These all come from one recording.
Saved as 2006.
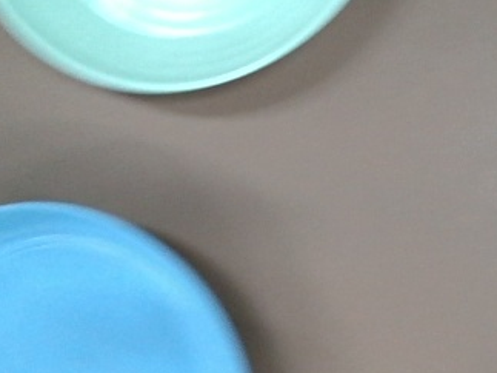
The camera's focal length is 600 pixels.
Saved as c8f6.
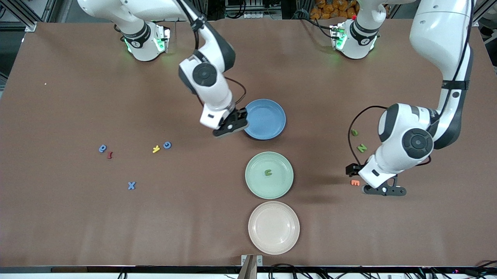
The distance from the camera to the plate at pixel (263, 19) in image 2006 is 27 cm.
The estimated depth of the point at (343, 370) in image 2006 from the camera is 27 cm.
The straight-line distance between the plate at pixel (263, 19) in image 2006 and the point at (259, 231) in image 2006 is 10 cm.
